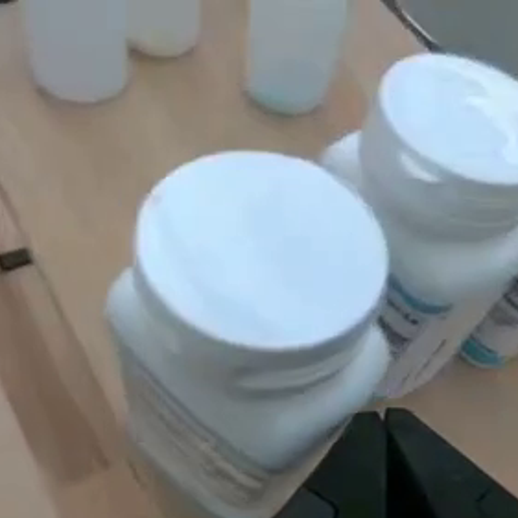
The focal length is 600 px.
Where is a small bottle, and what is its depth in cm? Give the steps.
Pixel: (78, 56)
Edge pixels: (28, 51), (126, 51)
Apparent size = 126 - 28 = 98 px
Physical size ≈ 3.2 cm
Depth = focal length × physical size / apparent size = 600 × 3.2 / 98 = 19.6 cm
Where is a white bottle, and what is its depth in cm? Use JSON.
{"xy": [450, 157], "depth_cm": 11.0}
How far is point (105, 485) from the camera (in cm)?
29.1
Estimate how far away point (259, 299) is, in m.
0.095
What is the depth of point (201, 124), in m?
0.222
